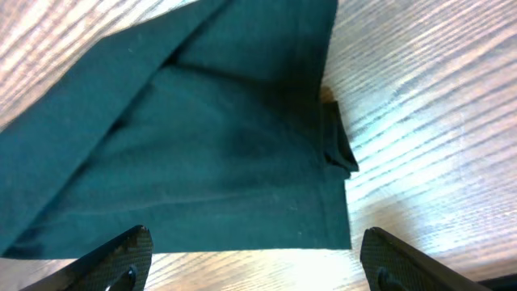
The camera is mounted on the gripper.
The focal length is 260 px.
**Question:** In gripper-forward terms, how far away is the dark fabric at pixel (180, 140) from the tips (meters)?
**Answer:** 0.105 m.

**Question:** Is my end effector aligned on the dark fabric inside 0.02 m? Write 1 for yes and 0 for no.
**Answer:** 0

